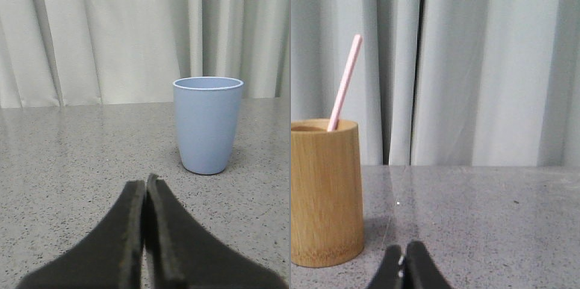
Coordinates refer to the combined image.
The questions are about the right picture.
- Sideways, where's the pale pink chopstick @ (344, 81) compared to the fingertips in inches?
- Left by 2.6 inches
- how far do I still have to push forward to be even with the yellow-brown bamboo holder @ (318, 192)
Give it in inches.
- 7.9 inches
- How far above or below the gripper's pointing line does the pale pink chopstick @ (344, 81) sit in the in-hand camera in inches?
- Up by 0.9 inches
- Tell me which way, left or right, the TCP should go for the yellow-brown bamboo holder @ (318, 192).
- Left
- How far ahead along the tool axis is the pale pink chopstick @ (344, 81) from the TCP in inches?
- 11.7 inches
